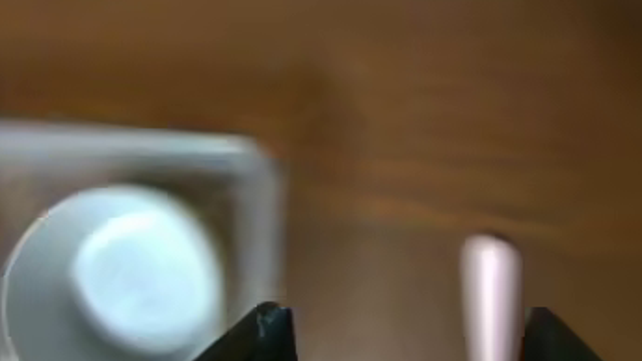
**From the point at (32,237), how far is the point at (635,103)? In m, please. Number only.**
0.376

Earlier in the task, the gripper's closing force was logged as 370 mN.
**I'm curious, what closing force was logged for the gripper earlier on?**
The logged closing force was 370 mN.

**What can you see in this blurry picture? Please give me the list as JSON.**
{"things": ["brown wood-like surface", "grey tray-like container", "round white cup- or bowl-like object", "pale stick-like object", "black gripper tips"]}

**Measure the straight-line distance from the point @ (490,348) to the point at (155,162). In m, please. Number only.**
0.251

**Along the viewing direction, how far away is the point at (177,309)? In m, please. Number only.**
0.390

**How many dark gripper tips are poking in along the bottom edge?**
There are two dark gripper tips.

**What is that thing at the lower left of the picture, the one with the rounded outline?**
It is a round white object that looks like a cup or bowl, though it is too blurry to be certain.

